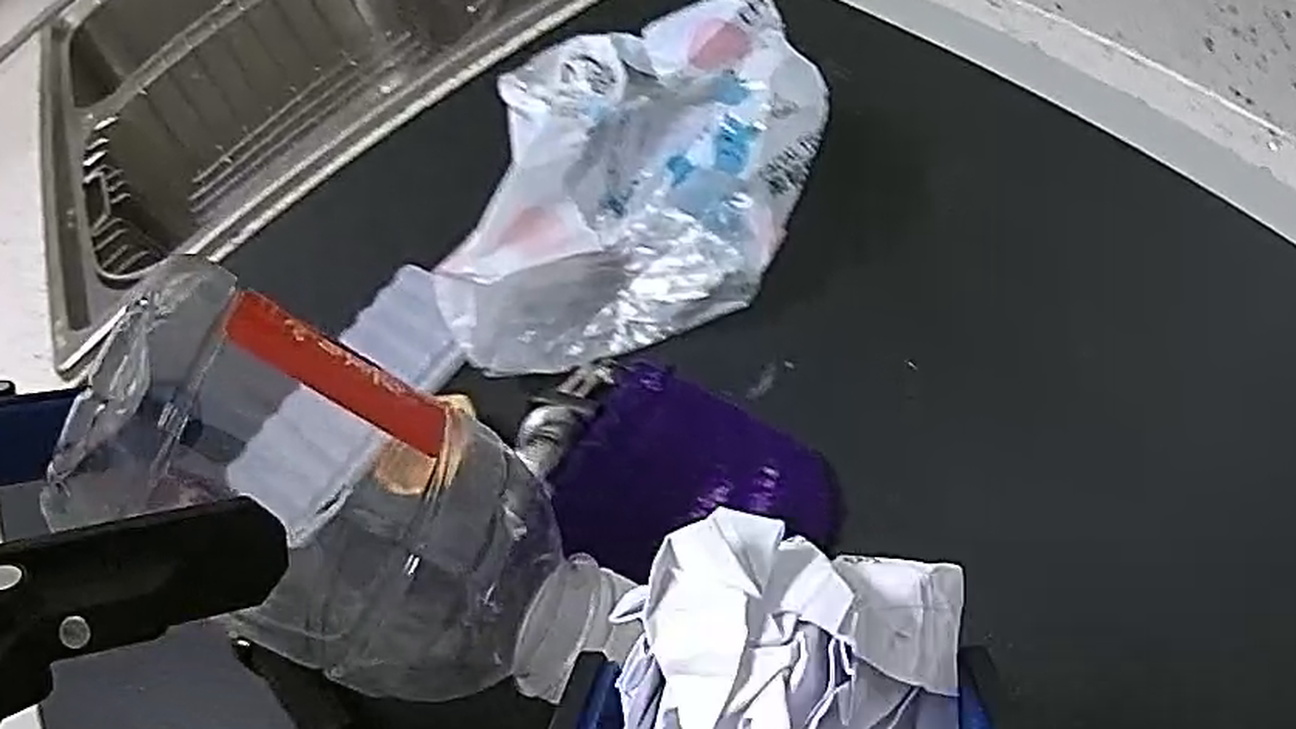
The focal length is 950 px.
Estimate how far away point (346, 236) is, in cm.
37.5
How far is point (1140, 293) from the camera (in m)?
0.283
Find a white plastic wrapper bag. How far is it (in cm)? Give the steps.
Position in the image: (658, 157)
Opposite edges: (465, 239), (824, 123)
Span in the image = √((824 − 465)² + (239 − 123)²) = 377 px
True span ≈ 11.8 cm
Distance from the camera = focal length × true span / span in the image = 950 × 11.8 / 377 = 29.7 cm
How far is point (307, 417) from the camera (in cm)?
15.7
